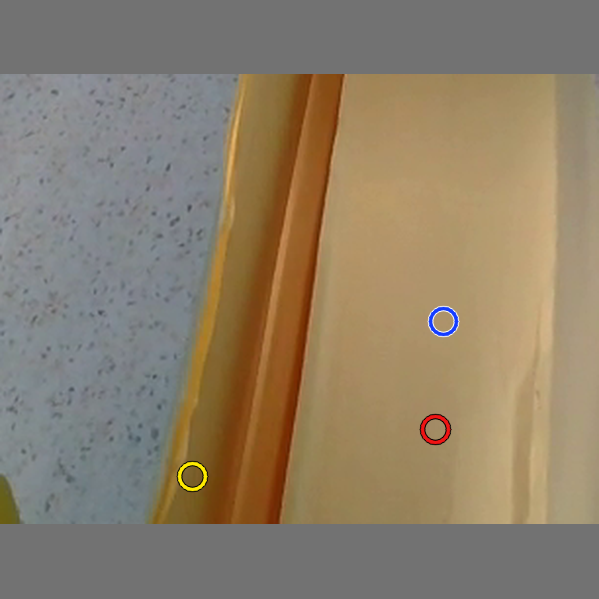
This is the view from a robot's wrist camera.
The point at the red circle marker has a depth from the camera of 4.2 in.
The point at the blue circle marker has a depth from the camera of 4.4 in.
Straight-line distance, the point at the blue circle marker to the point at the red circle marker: 0.6 in.
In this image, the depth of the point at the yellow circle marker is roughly 4.4 in.
